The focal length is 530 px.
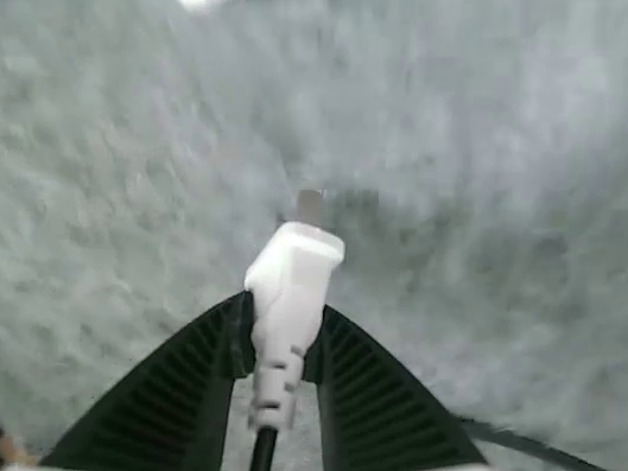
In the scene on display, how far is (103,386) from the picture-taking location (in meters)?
0.17

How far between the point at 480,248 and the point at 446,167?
0.02 m

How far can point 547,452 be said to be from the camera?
0.16m

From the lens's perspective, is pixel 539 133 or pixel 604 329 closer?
pixel 539 133

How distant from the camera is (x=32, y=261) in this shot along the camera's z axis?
5.92 inches

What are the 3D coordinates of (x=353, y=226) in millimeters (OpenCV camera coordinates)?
(10, -2, 132)

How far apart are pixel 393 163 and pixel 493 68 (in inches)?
1.12

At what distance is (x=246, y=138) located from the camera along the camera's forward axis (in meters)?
0.12

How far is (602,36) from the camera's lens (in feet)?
0.34

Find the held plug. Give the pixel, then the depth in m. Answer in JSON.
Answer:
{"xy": [291, 271], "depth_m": 0.117}

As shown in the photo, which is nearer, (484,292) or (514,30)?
(514,30)

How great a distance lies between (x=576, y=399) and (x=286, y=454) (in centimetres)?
9.1

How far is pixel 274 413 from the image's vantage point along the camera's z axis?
0.358 ft

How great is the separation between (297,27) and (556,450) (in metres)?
0.14

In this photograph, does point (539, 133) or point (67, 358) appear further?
point (67, 358)

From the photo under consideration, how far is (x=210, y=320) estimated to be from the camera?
0.12 m

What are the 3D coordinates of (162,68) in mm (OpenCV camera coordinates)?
(-33, -37, 118)

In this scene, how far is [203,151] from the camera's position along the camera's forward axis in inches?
4.98
